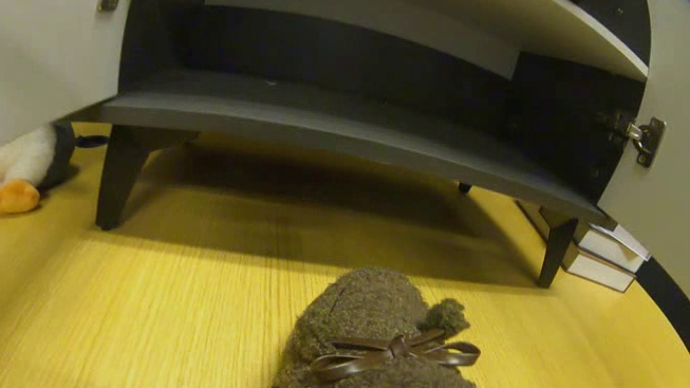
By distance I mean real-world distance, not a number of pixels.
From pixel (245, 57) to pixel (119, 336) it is 39.1 centimeters.
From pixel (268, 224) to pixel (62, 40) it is 23.8 centimeters.
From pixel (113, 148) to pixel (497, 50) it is 48.3 centimeters.
